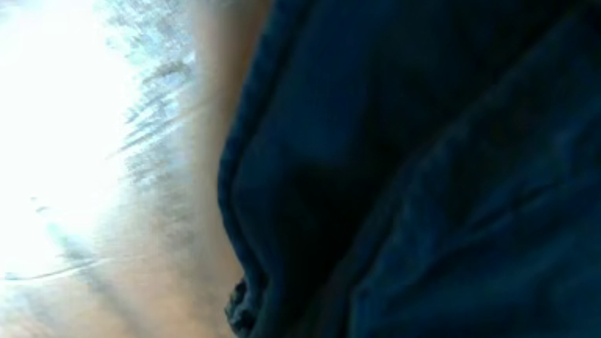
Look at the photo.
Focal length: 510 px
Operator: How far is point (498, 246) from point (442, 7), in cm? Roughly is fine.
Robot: About 5 cm
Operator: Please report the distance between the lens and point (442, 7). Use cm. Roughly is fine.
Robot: About 7 cm
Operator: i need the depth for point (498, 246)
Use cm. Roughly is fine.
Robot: About 9 cm
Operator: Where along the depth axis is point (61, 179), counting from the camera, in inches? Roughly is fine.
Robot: About 3 in
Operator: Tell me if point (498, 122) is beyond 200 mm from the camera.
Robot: No
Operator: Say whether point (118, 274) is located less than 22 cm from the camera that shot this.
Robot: Yes
